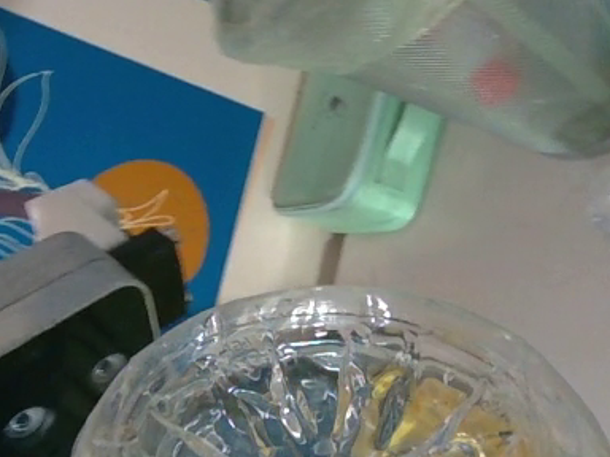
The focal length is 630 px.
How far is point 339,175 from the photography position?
2.193 ft

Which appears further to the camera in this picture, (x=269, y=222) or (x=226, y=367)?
(x=269, y=222)

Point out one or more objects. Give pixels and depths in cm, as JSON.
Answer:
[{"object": "bin", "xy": [469, 16], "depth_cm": 35.6}]

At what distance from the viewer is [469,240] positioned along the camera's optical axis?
58.5 cm

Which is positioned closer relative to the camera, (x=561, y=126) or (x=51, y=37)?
(x=561, y=126)

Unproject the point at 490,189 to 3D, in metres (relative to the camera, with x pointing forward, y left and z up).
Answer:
(0.579, -0.173, 0.036)

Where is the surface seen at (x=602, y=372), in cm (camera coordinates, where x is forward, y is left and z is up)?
(40.9, -20.4, -9.8)

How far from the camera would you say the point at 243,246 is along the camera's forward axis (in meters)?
0.818

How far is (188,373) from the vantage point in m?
0.082

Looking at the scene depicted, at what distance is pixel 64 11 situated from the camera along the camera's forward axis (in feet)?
2.427

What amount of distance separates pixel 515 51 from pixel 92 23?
0.540 meters

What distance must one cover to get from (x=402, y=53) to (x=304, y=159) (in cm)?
39.5

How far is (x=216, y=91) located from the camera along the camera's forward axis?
0.815 metres

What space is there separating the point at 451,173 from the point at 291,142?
0.255 m

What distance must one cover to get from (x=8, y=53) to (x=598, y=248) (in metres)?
0.632

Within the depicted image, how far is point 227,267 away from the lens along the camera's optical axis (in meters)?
0.807

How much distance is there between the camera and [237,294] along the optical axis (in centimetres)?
81.1
